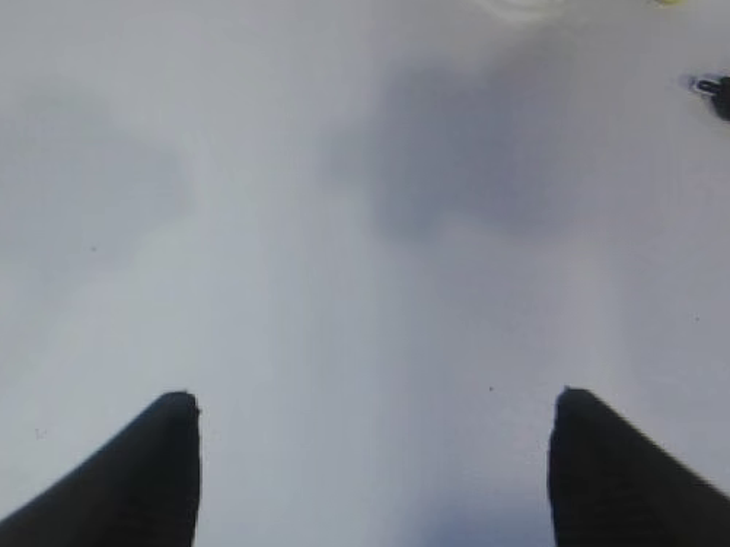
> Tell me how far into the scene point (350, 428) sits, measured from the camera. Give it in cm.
27.5 centimetres
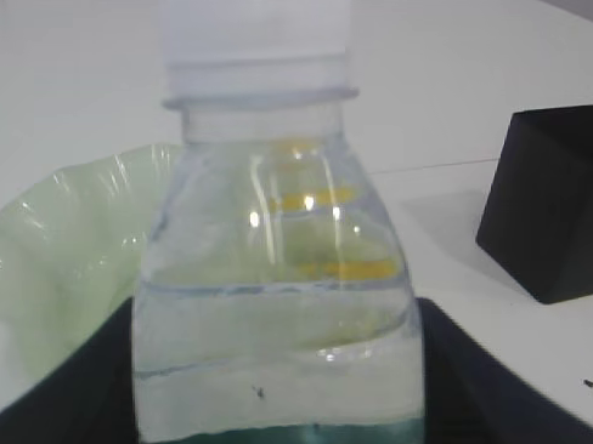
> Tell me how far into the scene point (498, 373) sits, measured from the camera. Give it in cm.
9.2 centimetres
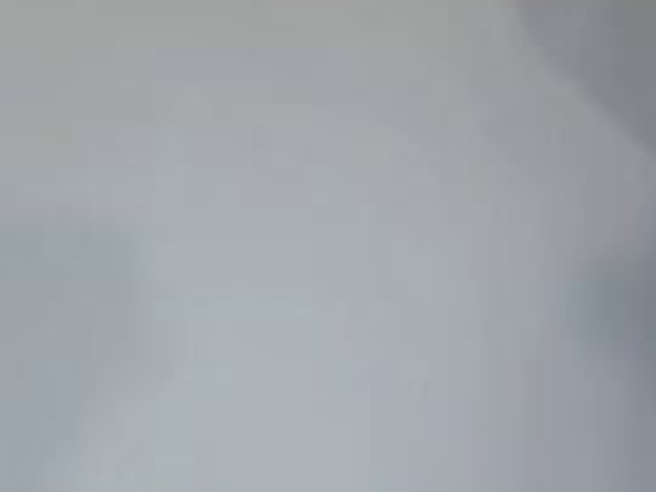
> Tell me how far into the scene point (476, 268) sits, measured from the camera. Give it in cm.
34.8 centimetres
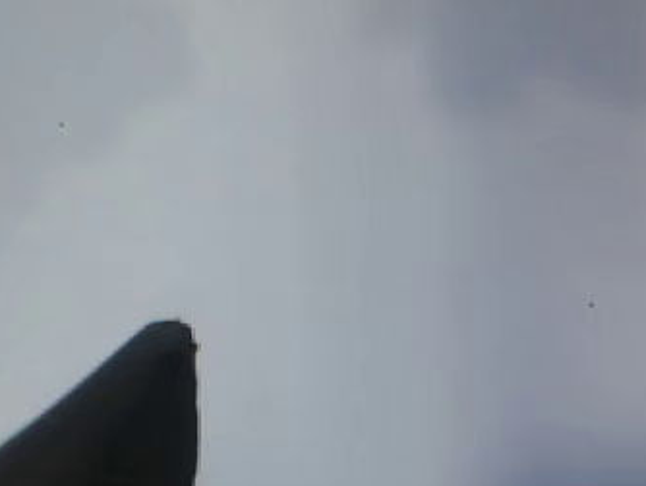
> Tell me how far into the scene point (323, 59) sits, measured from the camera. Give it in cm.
26.5 centimetres
